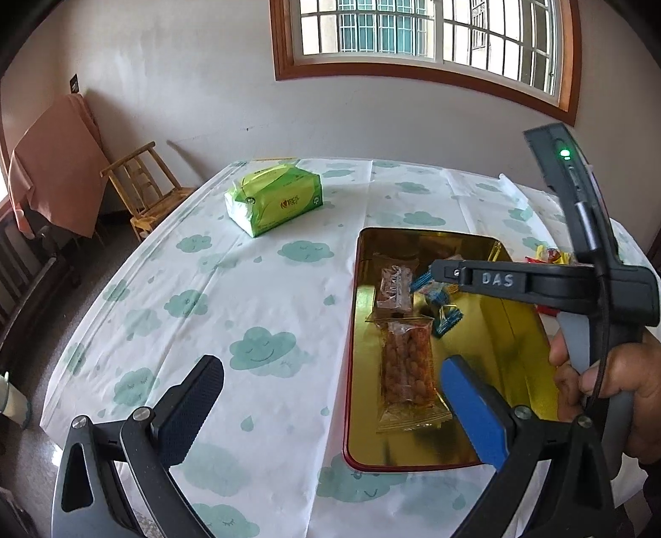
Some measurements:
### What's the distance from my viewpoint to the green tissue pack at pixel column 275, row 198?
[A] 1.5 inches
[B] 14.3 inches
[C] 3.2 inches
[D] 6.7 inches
[B]

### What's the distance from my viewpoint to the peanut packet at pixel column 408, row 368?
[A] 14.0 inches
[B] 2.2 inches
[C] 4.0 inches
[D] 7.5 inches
[D]

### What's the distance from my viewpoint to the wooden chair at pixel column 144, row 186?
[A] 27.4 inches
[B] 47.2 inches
[B]

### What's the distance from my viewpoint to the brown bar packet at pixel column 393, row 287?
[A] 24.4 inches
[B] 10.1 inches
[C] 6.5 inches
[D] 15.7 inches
[B]

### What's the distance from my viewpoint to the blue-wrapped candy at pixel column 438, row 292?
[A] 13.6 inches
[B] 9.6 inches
[B]

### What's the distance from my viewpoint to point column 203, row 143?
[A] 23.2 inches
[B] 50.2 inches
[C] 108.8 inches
[B]

